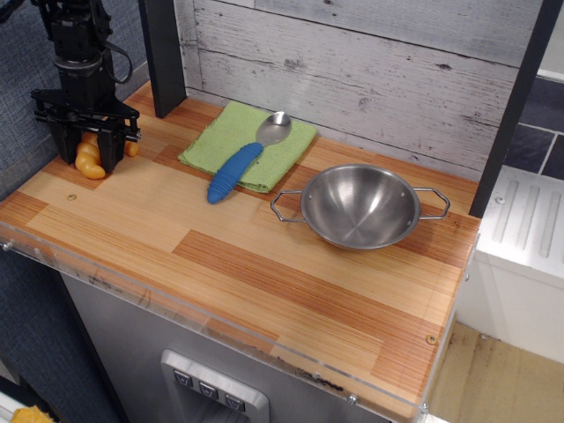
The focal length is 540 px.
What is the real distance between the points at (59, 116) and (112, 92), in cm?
5.3
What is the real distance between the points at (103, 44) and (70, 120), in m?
0.085
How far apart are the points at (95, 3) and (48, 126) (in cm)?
13.2
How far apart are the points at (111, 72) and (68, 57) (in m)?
0.052
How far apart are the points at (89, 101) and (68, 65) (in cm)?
3.7
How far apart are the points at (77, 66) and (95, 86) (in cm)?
2.9
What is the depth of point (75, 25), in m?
0.430
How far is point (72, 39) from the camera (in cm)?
43.7
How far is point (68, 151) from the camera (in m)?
0.519
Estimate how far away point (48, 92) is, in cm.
49.5
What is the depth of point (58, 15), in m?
0.438
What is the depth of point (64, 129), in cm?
50.3
